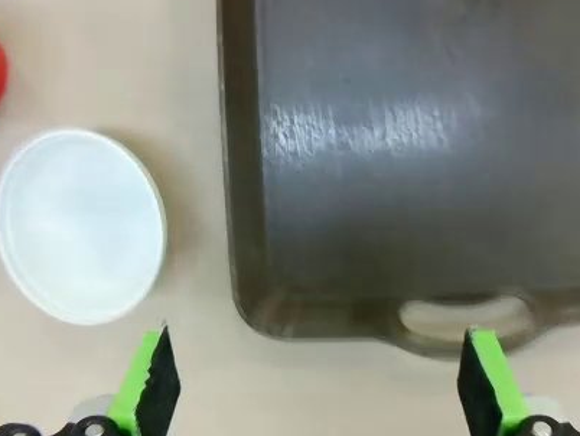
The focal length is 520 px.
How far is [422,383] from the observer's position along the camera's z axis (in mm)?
340

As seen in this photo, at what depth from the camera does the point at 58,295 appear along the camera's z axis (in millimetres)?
319

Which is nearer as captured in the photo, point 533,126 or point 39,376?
point 533,126

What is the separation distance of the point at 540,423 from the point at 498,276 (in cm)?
24.6

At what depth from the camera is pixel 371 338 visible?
1.022 feet

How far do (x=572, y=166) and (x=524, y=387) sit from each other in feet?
0.520

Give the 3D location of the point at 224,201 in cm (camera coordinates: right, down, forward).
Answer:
(-4.2, -1.0, 33.0)

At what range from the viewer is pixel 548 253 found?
315 millimetres

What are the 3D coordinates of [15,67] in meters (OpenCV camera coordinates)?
(-0.197, -0.105, 0.328)

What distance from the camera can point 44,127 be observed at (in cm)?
33.4

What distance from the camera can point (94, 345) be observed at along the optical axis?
358 millimetres

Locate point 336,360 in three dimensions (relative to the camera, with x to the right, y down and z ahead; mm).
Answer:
(31, 96, 342)

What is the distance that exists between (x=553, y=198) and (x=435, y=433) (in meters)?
0.184

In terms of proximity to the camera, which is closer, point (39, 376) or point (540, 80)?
point (540, 80)

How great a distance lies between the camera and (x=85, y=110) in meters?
0.329

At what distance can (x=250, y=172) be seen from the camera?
0.313 metres

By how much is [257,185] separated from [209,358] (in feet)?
0.413

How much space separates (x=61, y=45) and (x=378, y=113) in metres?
0.218

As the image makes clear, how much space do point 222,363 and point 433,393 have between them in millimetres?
147

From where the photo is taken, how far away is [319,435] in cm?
35.4
